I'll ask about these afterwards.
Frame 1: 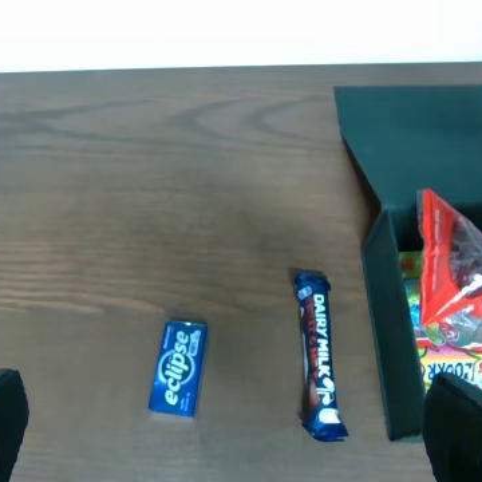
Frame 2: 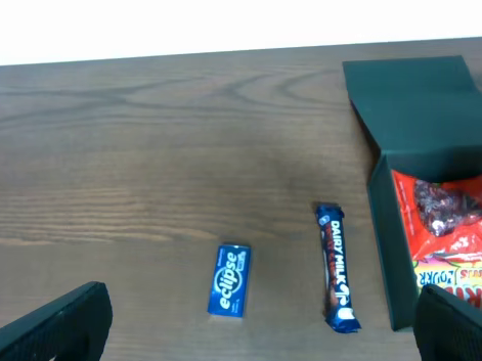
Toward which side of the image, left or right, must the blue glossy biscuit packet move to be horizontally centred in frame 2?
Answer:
left
